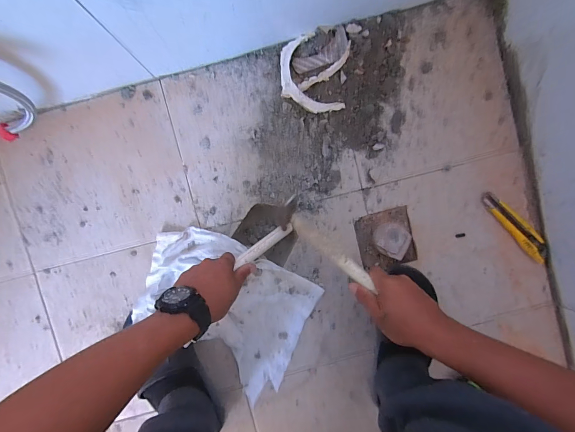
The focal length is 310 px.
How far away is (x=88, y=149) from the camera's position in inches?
21.09

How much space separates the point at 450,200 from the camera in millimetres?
570

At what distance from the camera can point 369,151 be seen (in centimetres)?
55.6

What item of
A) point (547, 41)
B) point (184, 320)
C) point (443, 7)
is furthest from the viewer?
point (443, 7)

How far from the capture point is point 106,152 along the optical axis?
535 millimetres

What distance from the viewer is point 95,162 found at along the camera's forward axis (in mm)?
535

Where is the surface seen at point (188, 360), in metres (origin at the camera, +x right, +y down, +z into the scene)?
(-0.165, 0.240, 0.513)

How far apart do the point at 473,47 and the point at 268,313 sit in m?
0.61

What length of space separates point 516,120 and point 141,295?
0.76 meters

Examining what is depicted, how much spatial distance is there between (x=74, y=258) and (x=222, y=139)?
0.34 meters

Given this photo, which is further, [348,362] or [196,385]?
[348,362]

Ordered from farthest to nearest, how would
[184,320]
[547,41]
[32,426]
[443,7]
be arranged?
1. [443,7]
2. [547,41]
3. [184,320]
4. [32,426]

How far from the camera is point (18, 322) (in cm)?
55.3

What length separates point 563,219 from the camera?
53.1cm

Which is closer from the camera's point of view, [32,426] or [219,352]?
[32,426]

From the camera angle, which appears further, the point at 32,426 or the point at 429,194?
the point at 429,194

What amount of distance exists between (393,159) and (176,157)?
39.0cm

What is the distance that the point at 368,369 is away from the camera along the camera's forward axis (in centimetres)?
58.1

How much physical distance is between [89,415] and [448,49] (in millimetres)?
734

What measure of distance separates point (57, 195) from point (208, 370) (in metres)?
0.41

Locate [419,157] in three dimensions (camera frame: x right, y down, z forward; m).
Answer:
(0.243, -0.107, 0.565)

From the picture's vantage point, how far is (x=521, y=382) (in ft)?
1.06

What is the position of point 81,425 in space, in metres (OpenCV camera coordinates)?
(-0.183, 0.185, 0.273)
